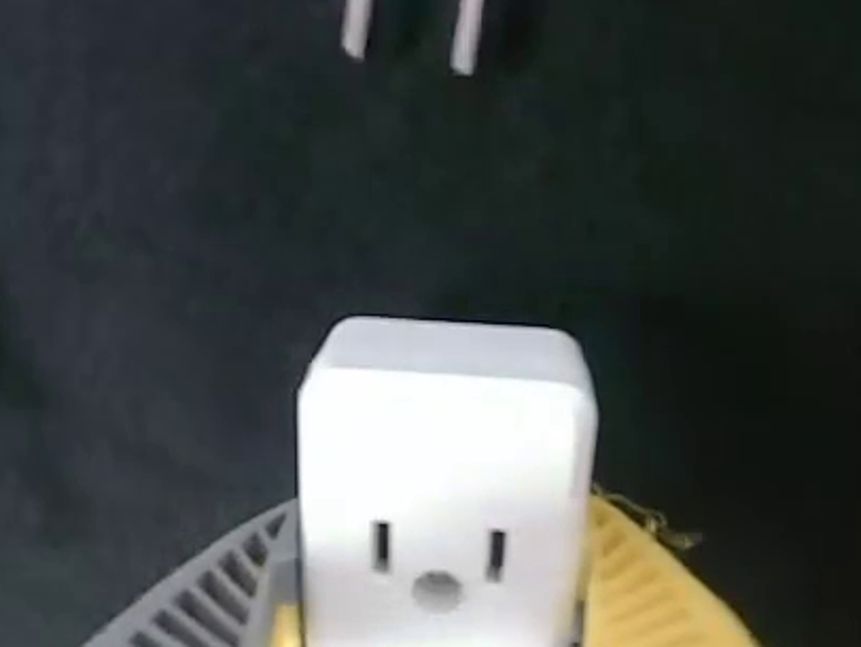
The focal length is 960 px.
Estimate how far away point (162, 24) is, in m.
0.129
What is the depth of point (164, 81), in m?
0.131
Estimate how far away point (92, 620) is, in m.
0.152
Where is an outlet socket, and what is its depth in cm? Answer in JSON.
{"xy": [448, 450], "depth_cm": 10.3}
